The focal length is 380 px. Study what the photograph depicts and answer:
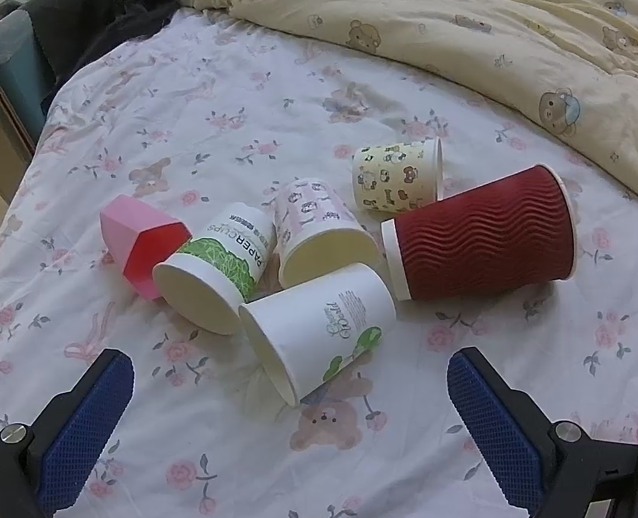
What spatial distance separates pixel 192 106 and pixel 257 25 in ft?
0.94

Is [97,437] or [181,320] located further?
[181,320]

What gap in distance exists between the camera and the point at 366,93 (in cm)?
43.2

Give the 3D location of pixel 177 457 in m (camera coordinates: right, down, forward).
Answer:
(-0.091, 0.133, 0.218)

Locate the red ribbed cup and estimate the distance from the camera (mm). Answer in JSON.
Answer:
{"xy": [483, 237], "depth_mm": 229}

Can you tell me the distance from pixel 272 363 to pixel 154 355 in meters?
0.10

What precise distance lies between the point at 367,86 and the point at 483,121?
0.15 m

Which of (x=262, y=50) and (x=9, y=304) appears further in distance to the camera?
(x=262, y=50)

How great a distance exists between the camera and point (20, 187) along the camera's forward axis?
1.278ft

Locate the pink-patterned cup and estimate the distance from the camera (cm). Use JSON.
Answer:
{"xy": [315, 234], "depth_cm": 23.7}

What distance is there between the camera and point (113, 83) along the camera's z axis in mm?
531

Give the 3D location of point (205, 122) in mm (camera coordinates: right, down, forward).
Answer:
(-140, -171, 443)

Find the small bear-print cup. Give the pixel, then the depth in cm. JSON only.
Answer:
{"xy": [396, 175], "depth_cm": 28.9}

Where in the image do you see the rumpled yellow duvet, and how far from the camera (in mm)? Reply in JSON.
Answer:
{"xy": [555, 35], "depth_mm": 394}

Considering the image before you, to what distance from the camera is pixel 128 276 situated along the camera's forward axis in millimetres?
256

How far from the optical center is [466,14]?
413 mm

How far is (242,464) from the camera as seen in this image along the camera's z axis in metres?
0.21

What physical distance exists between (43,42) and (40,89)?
98mm

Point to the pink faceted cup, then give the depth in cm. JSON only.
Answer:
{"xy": [144, 249], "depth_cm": 25.7}

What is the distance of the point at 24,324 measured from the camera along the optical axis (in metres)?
0.28

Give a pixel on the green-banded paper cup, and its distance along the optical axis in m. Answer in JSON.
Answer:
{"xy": [215, 274], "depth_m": 0.237}

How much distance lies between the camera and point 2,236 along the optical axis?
13.37 inches

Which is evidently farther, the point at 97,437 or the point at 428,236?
the point at 428,236
